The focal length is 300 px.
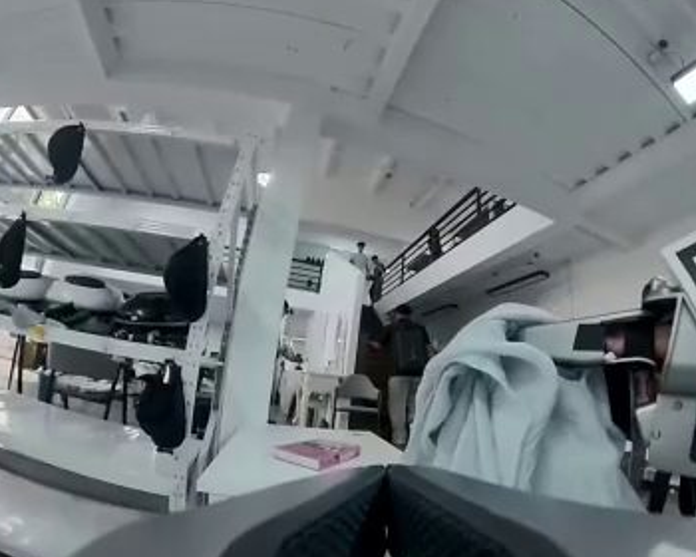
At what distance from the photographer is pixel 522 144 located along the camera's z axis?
7.090 feet

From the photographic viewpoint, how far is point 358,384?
10.736ft

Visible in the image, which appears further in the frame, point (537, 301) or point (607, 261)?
point (537, 301)

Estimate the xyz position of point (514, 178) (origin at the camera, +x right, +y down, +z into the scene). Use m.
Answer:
(1.397, -0.905, 2.328)

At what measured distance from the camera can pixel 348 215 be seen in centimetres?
778.2

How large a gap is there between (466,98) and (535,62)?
53.2cm

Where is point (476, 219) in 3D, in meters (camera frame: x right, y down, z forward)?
(1.979, -0.961, 4.446)

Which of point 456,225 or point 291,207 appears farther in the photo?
point 456,225

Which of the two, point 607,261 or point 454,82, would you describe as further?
point 607,261

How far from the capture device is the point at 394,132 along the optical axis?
2.089 m

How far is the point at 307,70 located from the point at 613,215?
128.85 inches

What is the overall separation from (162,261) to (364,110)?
1.627 m

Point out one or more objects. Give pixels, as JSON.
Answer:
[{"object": "garment", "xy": [510, 410]}]

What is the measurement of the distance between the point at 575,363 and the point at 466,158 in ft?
7.947

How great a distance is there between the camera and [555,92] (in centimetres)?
164.1

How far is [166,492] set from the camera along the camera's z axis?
734mm

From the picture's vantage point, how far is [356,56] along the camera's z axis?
5.780 ft

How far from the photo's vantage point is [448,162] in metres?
2.166
